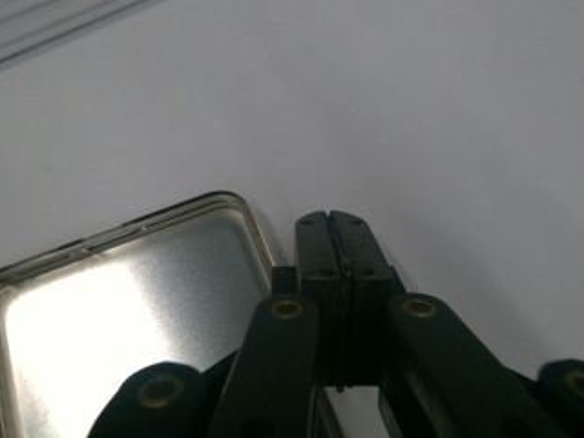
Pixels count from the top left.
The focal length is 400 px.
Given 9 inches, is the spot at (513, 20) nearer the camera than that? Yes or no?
Yes
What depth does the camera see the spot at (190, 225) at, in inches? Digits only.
4.6
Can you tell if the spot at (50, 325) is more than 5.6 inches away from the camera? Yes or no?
No
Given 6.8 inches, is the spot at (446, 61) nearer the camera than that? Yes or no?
Yes
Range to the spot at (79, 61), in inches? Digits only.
5.3
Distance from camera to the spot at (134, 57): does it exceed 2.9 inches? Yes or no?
Yes
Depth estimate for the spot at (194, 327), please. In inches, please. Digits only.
4.2
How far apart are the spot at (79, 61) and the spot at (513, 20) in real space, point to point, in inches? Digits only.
6.1
